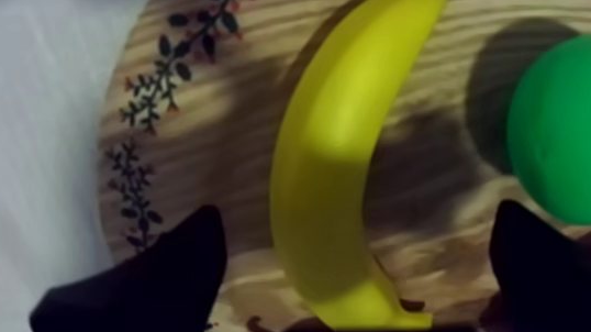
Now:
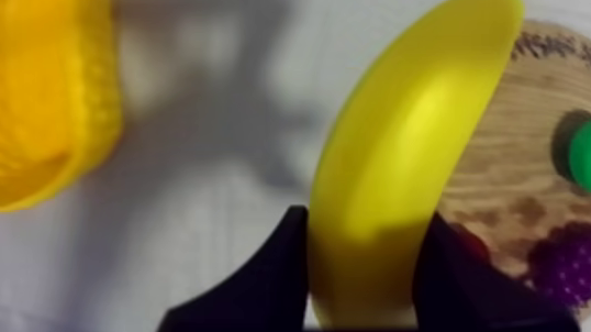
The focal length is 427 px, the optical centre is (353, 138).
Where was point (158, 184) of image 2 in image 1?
out of view
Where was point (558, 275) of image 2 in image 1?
out of view
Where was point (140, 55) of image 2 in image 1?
out of view
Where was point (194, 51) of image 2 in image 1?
out of view
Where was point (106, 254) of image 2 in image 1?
out of view
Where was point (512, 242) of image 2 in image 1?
[443, 313]
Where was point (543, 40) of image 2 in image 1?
out of view
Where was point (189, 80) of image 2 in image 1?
out of view
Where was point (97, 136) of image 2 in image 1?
out of view
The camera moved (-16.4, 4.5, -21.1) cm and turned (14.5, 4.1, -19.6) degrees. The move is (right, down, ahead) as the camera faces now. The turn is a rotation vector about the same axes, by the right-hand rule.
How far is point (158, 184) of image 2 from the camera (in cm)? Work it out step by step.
Match in image 1: out of view, so can't triangulate
Estimated depth ~ 35.4 cm
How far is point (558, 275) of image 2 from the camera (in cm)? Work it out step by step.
Match in image 1: out of view, so can't triangulate
Estimated depth ~ 35.0 cm
